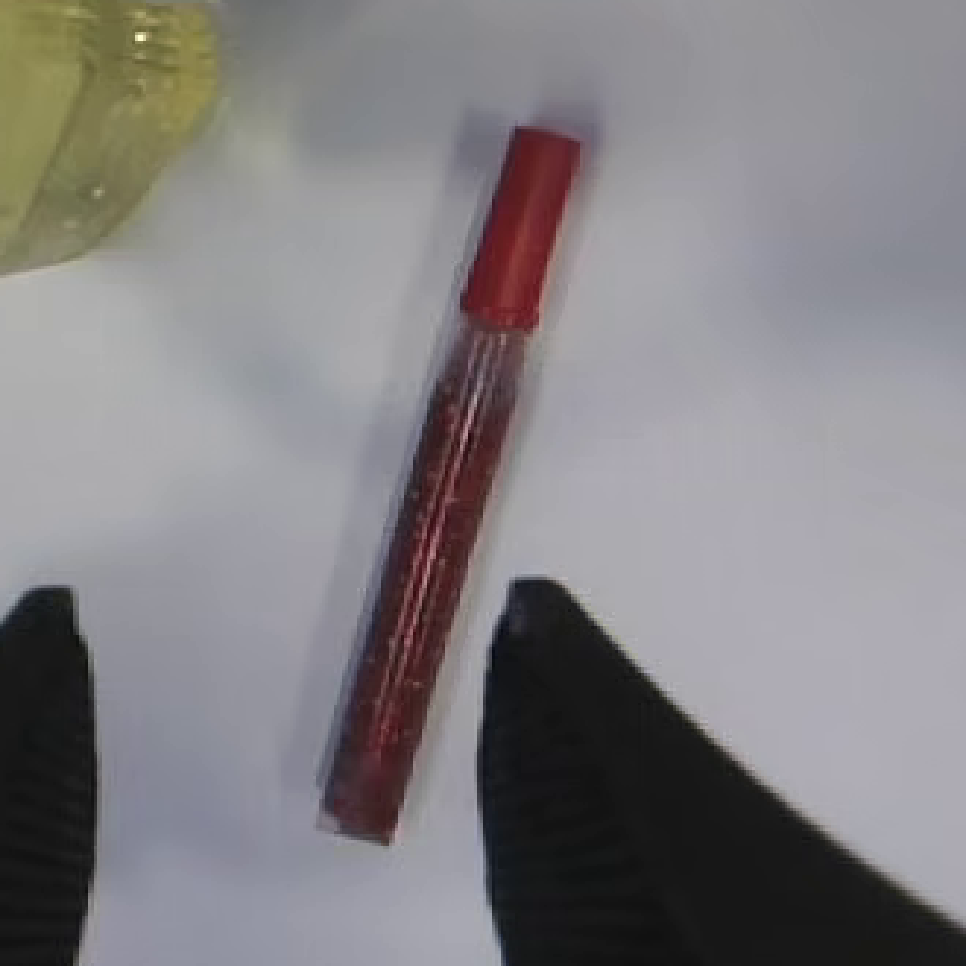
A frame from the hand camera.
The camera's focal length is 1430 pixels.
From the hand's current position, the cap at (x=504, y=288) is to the right.
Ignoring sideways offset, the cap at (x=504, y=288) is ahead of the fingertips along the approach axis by 5 inches.
